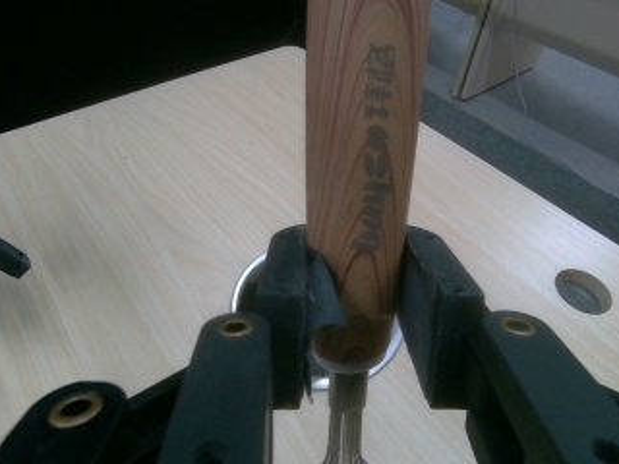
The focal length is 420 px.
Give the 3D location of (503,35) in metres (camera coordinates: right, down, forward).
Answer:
(0.736, -0.744, 1.573)

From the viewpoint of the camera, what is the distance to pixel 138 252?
387 mm

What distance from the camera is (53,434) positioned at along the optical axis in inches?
2.08

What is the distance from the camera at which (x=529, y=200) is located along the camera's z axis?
1.483 ft

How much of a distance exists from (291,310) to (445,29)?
2.380m

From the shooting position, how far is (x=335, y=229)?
8.8 centimetres

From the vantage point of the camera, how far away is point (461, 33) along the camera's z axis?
6.833 feet

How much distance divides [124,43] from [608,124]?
1.743 m

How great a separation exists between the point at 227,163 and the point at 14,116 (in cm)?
96.5

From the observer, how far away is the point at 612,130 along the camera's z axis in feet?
5.216

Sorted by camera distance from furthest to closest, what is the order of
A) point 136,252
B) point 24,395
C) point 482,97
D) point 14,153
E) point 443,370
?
point 482,97
point 14,153
point 136,252
point 24,395
point 443,370

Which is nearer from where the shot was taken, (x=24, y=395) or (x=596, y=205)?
(x=24, y=395)

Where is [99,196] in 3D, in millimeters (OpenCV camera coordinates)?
(-216, -37, 434)

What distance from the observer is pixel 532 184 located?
1372mm

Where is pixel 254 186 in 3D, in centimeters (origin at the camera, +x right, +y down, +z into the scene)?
(-5.9, -4.9, 45.1)

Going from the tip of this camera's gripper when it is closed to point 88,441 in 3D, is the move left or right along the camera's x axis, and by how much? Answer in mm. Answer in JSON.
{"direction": "left", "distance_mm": 37}

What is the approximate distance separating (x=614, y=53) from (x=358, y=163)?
1.560 metres

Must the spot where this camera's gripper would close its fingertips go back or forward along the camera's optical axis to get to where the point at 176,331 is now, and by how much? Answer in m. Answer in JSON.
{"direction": "forward", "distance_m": 0.224}

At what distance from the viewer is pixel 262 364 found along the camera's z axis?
61mm

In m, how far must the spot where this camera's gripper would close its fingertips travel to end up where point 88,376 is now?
0.282

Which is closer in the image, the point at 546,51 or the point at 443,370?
the point at 443,370

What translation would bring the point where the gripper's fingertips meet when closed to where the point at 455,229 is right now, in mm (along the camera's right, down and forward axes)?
(137, -9, 309)

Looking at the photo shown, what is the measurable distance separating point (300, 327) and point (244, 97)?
0.535 m

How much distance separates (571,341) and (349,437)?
31.4 centimetres

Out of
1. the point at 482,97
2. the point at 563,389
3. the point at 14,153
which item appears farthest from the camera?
the point at 482,97

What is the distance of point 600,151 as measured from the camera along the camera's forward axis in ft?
4.910

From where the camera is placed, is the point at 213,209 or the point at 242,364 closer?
the point at 242,364
